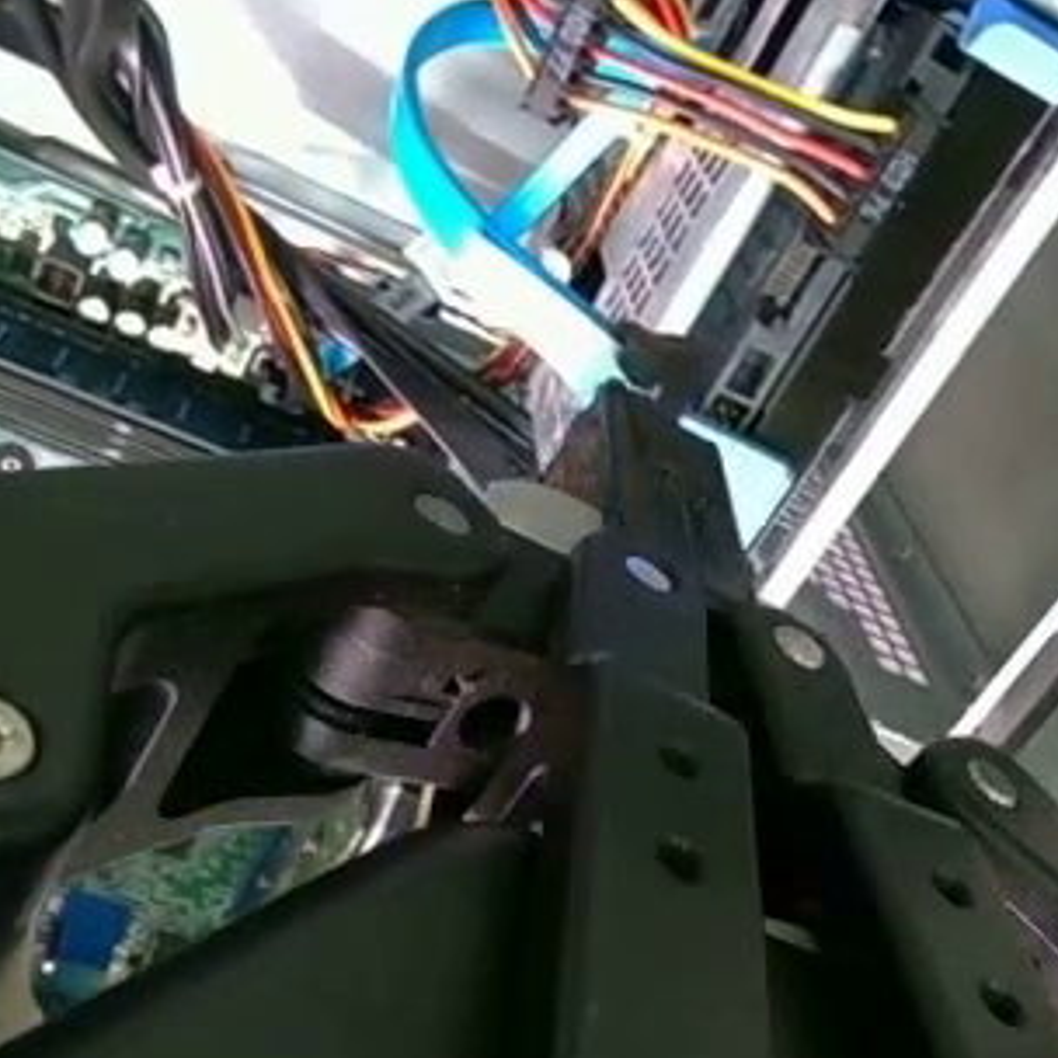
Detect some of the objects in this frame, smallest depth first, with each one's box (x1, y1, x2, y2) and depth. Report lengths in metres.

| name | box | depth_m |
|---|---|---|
| multicolored wire bundle | [191, 129, 418, 442] | 0.294 |
| green circuit board | [35, 790, 369, 1013] | 0.454 |

